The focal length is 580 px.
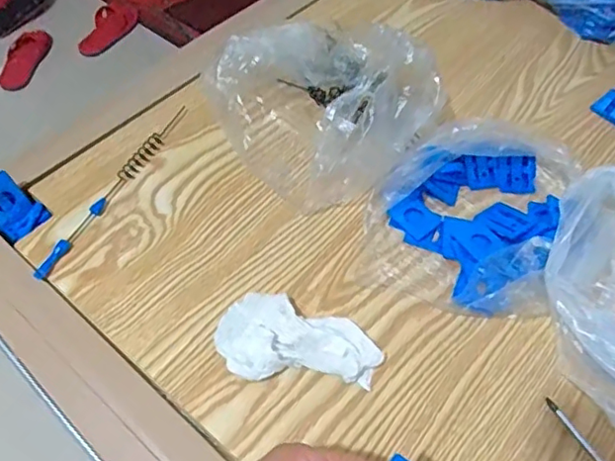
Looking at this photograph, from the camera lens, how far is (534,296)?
0.458 m

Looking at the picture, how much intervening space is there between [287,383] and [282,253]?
0.115 meters

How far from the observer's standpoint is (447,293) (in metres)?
0.481

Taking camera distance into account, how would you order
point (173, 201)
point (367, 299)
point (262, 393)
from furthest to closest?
point (173, 201) → point (367, 299) → point (262, 393)

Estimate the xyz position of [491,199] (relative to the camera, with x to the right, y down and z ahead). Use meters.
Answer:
(0.173, -0.029, 0.542)

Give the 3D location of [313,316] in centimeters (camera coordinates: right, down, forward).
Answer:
(0.5, 6.7, 45.4)

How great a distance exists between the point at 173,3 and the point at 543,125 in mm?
1941

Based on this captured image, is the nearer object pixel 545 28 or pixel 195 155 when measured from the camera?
pixel 195 155

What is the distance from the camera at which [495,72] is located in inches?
25.79

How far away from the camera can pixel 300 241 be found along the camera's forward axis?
50.4cm

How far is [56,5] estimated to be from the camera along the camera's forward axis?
2.073 m

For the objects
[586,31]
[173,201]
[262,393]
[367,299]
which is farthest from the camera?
[586,31]

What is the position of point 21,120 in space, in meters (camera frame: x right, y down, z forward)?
(-0.982, -0.378, 1.983)

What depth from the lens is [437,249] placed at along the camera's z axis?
0.505 m

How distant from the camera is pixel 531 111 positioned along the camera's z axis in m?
0.615

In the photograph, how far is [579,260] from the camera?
47.3 cm

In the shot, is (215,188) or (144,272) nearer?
(144,272)

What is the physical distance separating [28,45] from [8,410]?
1.163 metres

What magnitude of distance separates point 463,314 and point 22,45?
1.877m

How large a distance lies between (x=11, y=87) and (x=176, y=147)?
163.6cm

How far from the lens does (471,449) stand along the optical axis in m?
0.408

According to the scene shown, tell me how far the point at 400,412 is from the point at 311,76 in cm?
34.7

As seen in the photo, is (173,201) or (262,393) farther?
(173,201)
